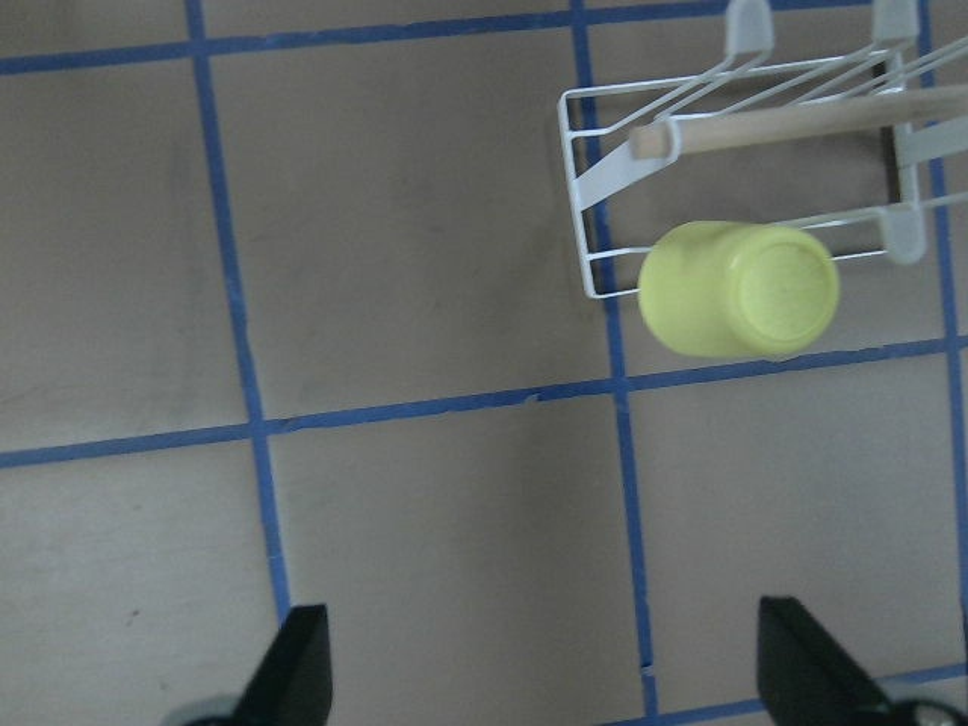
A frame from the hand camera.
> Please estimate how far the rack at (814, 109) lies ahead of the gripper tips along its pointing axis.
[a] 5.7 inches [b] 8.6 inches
a
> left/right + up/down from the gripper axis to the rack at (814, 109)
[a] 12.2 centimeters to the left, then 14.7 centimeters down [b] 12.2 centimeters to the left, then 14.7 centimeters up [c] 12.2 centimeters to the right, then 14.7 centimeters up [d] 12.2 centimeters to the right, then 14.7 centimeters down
c
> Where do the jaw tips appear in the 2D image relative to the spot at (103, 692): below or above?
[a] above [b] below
a
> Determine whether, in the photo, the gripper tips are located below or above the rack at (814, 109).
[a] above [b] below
b
